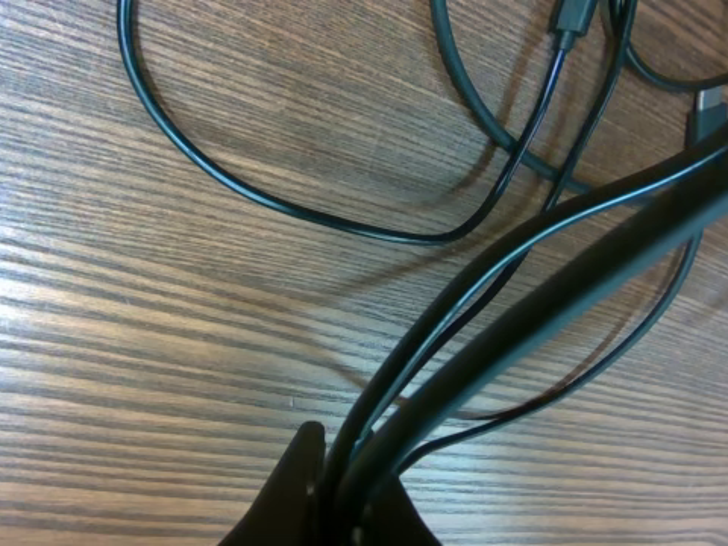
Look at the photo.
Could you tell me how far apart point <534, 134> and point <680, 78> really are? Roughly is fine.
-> 2in
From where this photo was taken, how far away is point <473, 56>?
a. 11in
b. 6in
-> b.
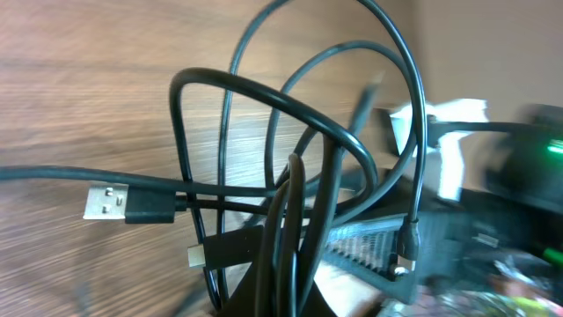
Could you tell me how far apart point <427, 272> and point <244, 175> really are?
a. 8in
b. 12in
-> a.
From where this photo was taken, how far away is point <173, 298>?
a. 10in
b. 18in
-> a.
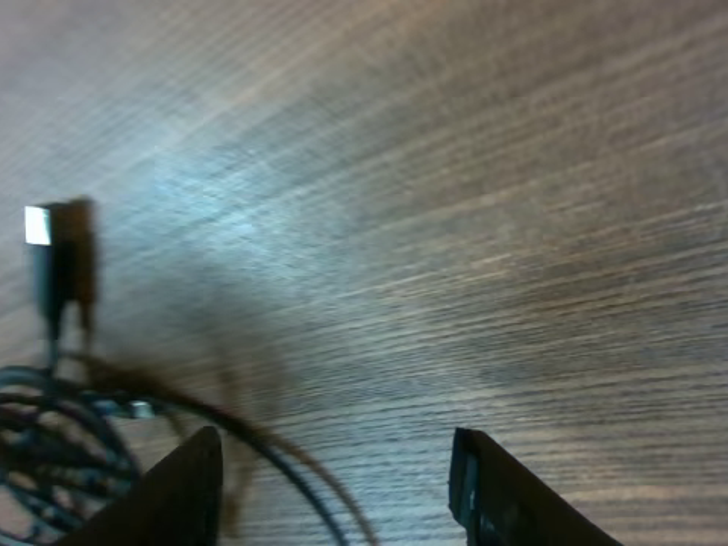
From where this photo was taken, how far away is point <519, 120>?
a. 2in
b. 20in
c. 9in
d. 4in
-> d.
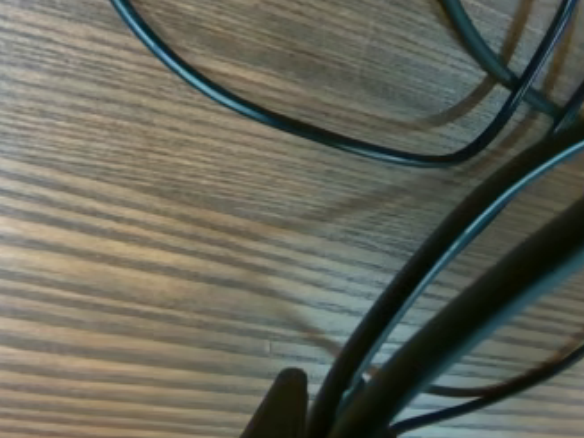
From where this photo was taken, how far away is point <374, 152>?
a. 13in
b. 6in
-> b.
